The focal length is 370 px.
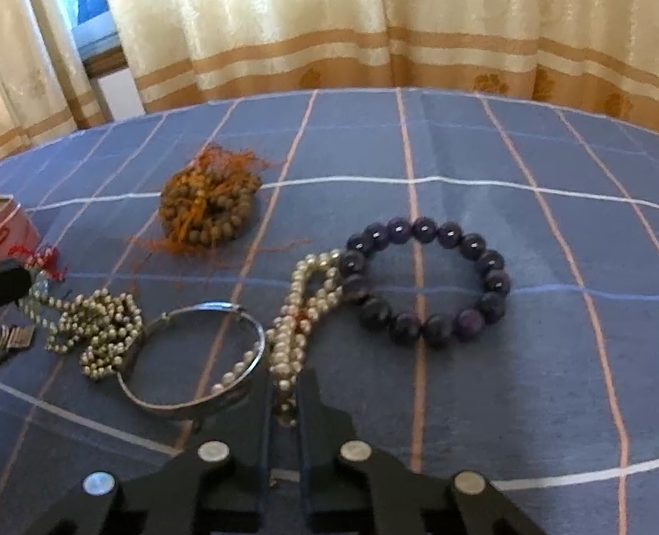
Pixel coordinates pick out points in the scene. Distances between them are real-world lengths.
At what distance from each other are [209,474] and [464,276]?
15.2cm

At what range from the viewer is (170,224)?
219 mm

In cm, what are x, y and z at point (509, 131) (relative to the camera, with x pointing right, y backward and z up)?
(16.5, -29.0, 12.2)

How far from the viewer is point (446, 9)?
0.55 metres

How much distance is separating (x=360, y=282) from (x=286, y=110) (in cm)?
25.7

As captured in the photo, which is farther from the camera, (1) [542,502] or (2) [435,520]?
(1) [542,502]

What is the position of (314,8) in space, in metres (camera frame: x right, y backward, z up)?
(-0.011, -0.619, 0.528)

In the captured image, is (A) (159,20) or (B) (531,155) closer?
(B) (531,155)

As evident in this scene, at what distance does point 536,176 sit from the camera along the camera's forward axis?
0.781 feet

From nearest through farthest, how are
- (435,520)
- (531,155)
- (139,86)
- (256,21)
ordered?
(435,520) → (531,155) → (256,21) → (139,86)

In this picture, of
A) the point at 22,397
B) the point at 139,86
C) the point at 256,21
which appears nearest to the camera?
the point at 22,397

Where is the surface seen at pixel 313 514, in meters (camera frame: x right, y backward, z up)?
(-0.002, -0.057, -0.045)

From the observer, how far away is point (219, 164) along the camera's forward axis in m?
0.24

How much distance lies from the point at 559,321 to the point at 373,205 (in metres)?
0.13

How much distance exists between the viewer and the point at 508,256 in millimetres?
183

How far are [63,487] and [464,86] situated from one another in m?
0.80

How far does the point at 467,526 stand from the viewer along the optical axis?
48mm

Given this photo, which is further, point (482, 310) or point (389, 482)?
point (482, 310)

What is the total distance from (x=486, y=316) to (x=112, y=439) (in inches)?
6.76

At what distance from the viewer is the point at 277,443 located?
0.12 m

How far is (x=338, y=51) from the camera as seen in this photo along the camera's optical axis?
0.68 meters

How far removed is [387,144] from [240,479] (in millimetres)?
266

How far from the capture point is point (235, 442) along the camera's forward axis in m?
0.07
